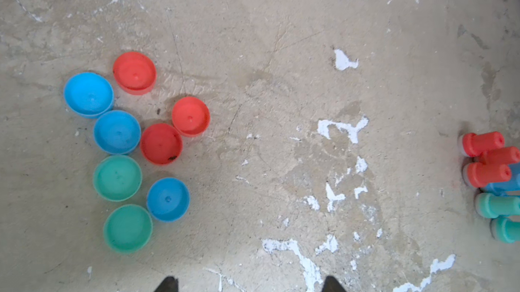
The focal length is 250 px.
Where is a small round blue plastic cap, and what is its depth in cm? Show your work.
Position in the image: (168, 195)
Opposite edges: (147, 200), (189, 200)
Size in the image = 189 − 147 = 42 px
True size ≈ 2.6 cm
Depth = focal length × true size / size in the image = 250 × 2.6 / 42 = 15.5 cm
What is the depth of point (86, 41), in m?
0.16
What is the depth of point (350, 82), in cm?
24.4
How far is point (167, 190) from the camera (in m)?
0.16
